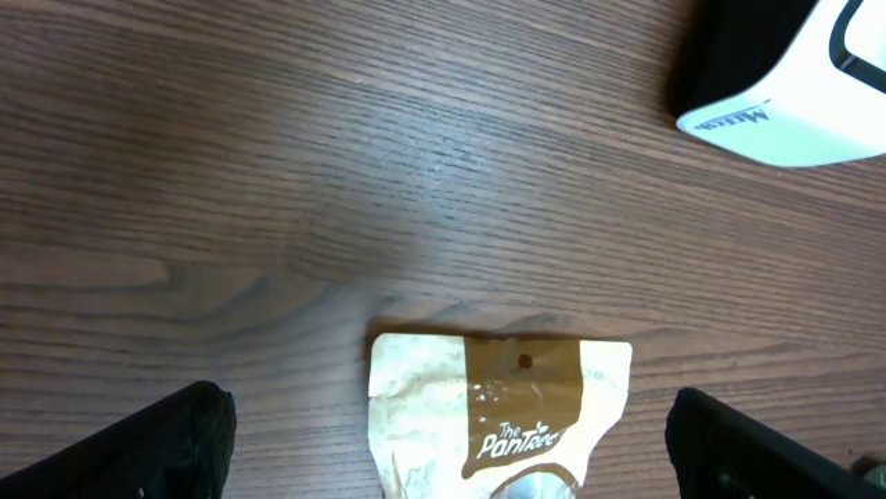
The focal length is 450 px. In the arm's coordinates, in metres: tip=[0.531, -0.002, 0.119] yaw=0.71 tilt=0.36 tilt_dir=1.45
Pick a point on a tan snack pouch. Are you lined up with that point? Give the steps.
Tan snack pouch: at (496, 409)
Spot straight below the gripper: (372, 268)
Gap right in the picture ≈ 0.050 m
Gap up in the picture ≈ -0.061 m
Picture right, in the arm's axes = (cos(yaw), sin(yaw)) = (cos(0.71), sin(0.71)) = (0.758, 0.652)
Picture up, in the arm's axes = (-sin(yaw), cos(yaw)) = (-0.652, 0.758)
Move = gap right × picture right + gap up × picture up = 0.050 × (0.758, 0.652) + (-0.061) × (-0.652, 0.758) = (0.078, -0.014) m
Goal = tip + move = (0.531, -0.002) + (0.078, -0.014) = (0.609, -0.016) m
Length of the move = √(0.078² + (-0.014)²) = 0.079 m
Lined up (within 0.02 m)? 0.079 ≥ 0.02, so no
